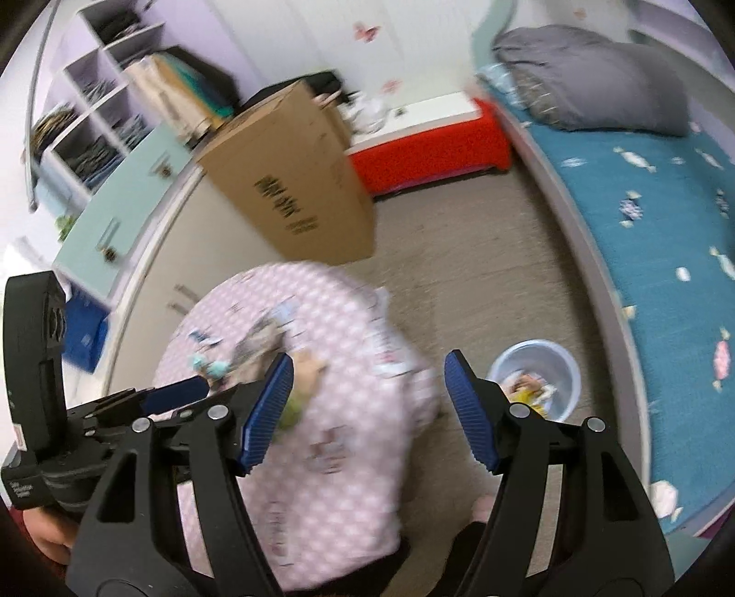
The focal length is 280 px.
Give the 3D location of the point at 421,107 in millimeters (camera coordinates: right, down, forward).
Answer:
(276, -934, 1281)

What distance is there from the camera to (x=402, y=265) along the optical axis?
4.244 ft

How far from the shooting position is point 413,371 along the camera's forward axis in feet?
1.08

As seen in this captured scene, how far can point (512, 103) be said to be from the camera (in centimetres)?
95.9

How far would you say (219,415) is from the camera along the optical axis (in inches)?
2.75

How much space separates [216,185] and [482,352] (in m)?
1.24

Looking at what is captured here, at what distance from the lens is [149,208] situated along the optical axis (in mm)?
801

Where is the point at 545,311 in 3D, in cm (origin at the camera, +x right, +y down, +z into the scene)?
(65.8, 10.6, 91.2)

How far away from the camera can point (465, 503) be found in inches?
26.75

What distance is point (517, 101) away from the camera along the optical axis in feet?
3.08

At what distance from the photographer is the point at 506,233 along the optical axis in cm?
115.4

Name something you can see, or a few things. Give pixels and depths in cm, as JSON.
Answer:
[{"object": "bin", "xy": [563, 368], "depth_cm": 61.2}]

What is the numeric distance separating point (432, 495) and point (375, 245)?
114.6cm

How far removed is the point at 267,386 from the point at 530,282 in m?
1.13

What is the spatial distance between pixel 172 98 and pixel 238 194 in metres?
0.58

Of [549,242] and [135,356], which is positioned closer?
[135,356]
